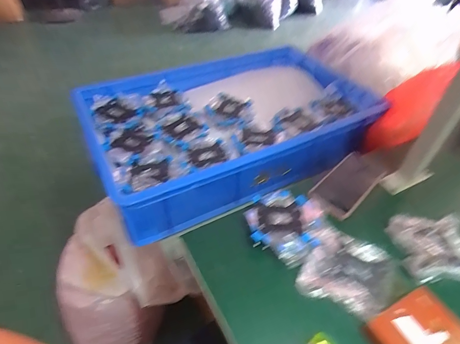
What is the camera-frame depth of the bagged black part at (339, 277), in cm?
45.2
